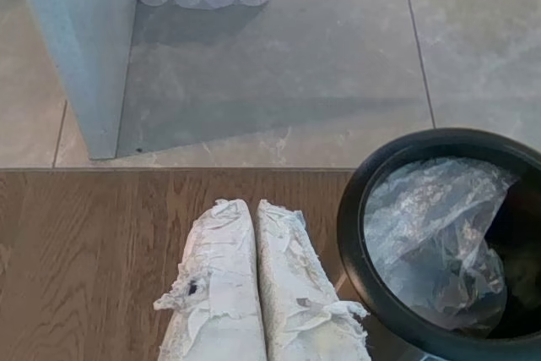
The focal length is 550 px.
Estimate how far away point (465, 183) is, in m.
0.46
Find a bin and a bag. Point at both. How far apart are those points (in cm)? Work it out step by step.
Bin: at (472, 354), depth ~ 40.6 cm
Bag: at (438, 243), depth ~ 45.0 cm
Difference in the image plane ~ 8.5 cm
Depth difference = 45.0 - 40.6 = 4.4 cm
Distance = sqrt(difference in the image plane**2 + depth difference**2) = sqrt(8.5**2 + 4.4**2) = 9.6 cm
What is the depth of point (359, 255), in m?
0.43
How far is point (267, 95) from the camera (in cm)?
93.9
